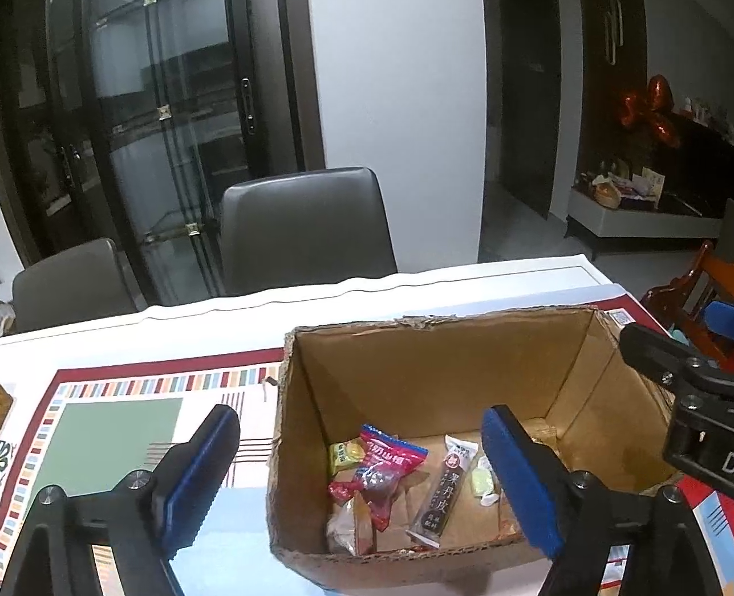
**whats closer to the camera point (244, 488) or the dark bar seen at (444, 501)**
dark bar seen at (444, 501)

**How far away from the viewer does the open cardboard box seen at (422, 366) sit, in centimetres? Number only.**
25.1

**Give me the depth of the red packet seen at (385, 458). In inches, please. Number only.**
10.0

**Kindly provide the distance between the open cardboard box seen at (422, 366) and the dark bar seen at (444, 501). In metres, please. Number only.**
0.115

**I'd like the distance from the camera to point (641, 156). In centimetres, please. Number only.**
188.8

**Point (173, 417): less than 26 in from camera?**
Yes.

